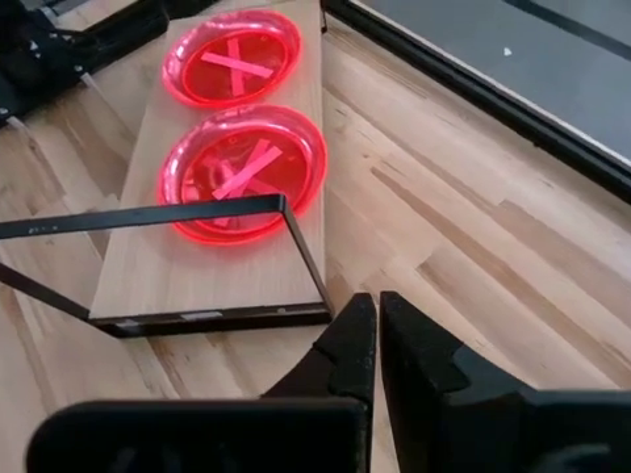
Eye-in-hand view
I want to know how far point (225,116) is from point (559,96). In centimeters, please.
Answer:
159.9
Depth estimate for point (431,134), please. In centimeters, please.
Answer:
45.0
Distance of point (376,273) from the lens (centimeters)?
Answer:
38.2
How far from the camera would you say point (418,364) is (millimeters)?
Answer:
68
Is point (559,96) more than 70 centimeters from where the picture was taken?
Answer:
yes
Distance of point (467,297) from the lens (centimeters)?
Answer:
35.6
